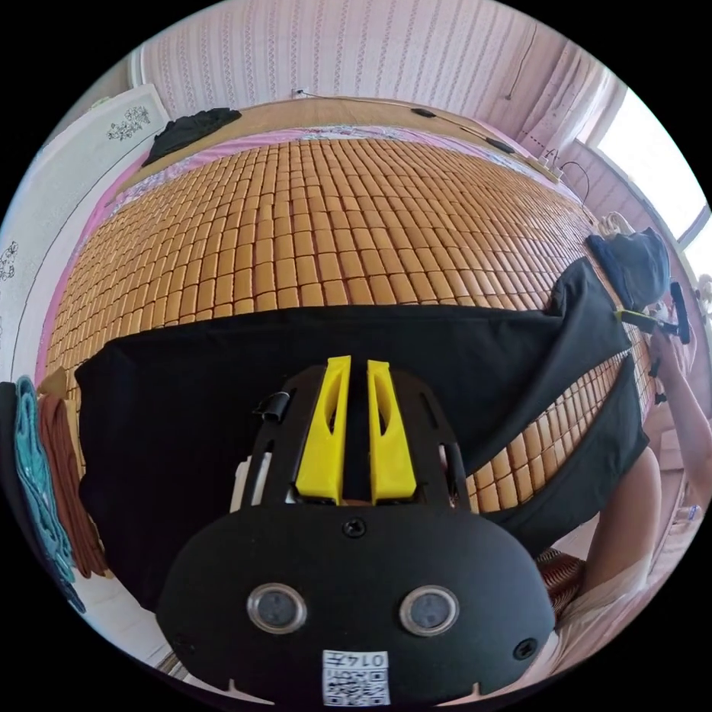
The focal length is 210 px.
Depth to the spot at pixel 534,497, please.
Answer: Its depth is about 148 millimeters.
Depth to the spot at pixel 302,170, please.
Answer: Its depth is about 290 millimeters.
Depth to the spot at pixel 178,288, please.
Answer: Its depth is about 200 millimeters.
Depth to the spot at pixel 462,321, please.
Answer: Its depth is about 205 millimeters.
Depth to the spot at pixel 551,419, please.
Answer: Its depth is about 180 millimeters.
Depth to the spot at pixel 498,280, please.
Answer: Its depth is about 243 millimeters.
